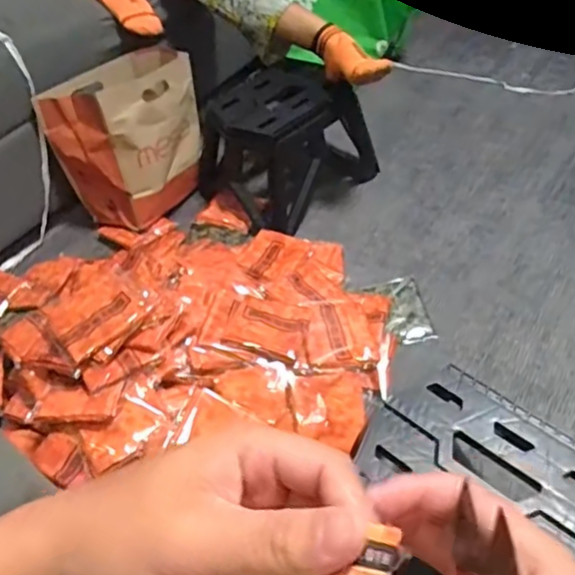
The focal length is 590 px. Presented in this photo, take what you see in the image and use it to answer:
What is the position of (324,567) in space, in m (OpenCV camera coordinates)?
(0.012, 0.088, 0.186)

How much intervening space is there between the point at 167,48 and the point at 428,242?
0.68 meters

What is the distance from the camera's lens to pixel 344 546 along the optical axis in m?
0.18

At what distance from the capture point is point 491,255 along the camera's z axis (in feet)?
3.79

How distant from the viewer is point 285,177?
1.19m

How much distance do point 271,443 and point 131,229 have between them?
43.04 inches

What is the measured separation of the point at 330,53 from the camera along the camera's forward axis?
113.0cm

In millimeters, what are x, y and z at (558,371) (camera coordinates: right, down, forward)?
(449, 140, 977)

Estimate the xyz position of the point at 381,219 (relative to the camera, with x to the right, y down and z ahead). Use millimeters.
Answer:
(200, -145, 1250)

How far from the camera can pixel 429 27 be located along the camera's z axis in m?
1.60

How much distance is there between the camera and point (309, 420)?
2.848 ft

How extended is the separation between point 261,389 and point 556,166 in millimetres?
857

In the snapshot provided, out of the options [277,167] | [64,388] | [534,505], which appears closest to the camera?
[534,505]

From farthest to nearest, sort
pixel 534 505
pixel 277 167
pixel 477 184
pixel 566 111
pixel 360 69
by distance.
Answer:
pixel 566 111, pixel 477 184, pixel 277 167, pixel 360 69, pixel 534 505

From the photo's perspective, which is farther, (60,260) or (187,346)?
(60,260)

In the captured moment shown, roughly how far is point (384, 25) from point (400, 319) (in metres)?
0.89

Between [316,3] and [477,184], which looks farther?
[316,3]

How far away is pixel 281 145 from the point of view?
3.731 ft

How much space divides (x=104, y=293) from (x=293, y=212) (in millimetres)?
463

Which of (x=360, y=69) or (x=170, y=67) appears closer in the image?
(x=360, y=69)

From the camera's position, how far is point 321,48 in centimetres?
114.9

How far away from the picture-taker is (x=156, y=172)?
122.4 centimetres

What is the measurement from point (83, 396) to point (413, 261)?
0.66m
